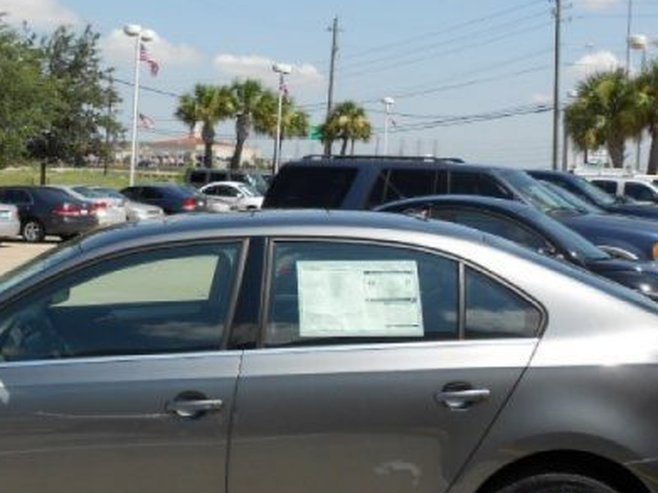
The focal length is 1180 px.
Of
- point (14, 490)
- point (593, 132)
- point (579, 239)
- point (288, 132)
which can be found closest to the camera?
point (14, 490)

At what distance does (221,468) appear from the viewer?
433cm

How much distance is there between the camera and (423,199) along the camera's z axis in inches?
438

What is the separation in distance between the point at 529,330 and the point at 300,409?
3.10 ft

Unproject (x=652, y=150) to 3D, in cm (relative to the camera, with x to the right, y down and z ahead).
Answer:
(1304, -394, 4963)

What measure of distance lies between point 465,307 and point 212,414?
1.07 meters

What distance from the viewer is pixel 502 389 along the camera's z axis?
4.49 m

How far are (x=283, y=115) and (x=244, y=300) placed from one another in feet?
210

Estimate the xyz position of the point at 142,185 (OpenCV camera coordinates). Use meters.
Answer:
(-5.77, -1.86, 36.06)

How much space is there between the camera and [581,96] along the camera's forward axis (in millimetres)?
55153

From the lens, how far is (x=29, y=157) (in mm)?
40925

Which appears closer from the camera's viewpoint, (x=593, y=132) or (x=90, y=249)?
(x=90, y=249)

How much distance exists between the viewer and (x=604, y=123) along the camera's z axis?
5225 centimetres

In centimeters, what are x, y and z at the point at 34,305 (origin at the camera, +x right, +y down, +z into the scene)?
(-114, 23, 448)

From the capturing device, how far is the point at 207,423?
4320 millimetres

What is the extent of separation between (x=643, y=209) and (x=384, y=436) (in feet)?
61.9

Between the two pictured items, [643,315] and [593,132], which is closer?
[643,315]

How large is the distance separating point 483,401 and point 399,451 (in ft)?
1.19

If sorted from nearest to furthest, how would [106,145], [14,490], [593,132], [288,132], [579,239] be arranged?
[14,490] → [579,239] → [106,145] → [593,132] → [288,132]

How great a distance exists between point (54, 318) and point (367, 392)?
4.06 feet

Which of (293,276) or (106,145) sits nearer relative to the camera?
(293,276)

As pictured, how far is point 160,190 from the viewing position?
35765 millimetres

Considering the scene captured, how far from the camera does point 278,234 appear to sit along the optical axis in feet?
15.3
